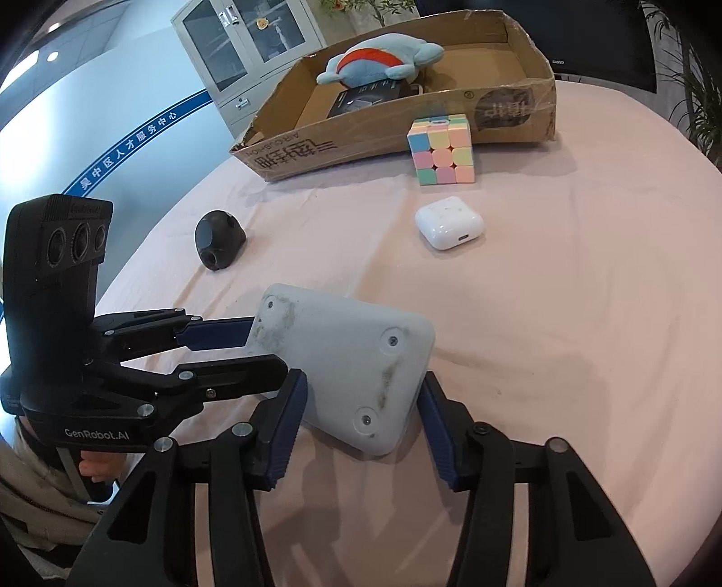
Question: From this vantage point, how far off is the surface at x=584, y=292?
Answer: about 129 mm

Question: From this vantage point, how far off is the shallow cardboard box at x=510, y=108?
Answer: about 199 mm

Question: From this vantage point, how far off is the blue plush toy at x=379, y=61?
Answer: about 268 mm

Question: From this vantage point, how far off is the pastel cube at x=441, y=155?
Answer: about 224 mm

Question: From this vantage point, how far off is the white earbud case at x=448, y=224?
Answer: about 177 mm

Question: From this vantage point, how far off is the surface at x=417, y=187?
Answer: about 257 mm

